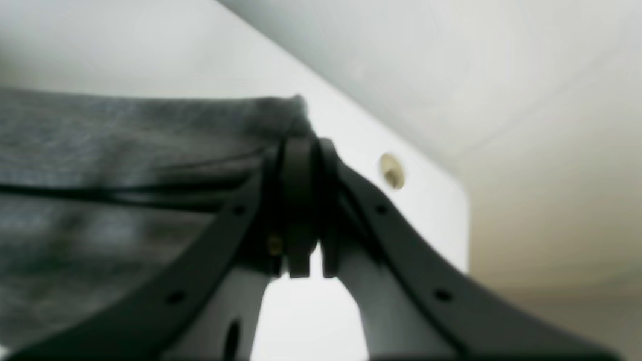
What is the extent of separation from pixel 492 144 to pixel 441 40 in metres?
0.23

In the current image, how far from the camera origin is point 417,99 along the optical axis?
1.866ft

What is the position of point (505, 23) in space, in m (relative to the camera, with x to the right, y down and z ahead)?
(0.244, -0.209, 0.444)

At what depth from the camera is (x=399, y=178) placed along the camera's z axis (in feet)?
1.91

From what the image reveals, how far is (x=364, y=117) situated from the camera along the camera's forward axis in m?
0.58

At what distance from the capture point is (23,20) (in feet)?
1.00

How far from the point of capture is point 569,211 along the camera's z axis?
2.273ft

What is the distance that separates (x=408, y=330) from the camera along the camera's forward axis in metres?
0.06

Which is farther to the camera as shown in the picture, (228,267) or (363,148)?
(363,148)

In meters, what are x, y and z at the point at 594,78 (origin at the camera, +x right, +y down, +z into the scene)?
(0.383, -0.144, 0.470)

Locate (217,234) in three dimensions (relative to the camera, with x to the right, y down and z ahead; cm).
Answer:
(-2.4, 1.2, 7.5)

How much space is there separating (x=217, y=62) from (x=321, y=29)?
7.00 inches

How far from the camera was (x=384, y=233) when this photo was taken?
0.248 ft

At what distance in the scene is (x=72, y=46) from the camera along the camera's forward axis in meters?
0.33

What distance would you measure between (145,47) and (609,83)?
615 millimetres

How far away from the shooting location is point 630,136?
1.718ft

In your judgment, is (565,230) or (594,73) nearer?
(594,73)

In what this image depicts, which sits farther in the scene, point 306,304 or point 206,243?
point 306,304

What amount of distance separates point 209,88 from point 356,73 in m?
0.26

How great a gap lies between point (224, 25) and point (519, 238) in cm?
78.9

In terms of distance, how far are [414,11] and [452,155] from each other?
0.30 meters

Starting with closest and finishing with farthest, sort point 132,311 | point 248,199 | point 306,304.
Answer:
point 132,311, point 248,199, point 306,304

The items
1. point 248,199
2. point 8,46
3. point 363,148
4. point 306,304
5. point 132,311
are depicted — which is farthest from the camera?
point 363,148
